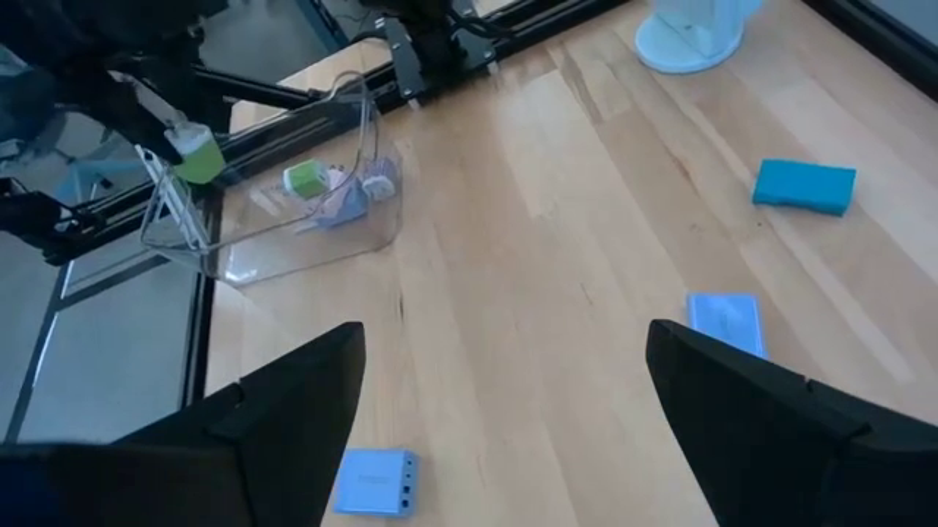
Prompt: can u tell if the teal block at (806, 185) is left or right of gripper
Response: right

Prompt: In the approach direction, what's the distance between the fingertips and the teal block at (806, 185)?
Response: 27.0 cm

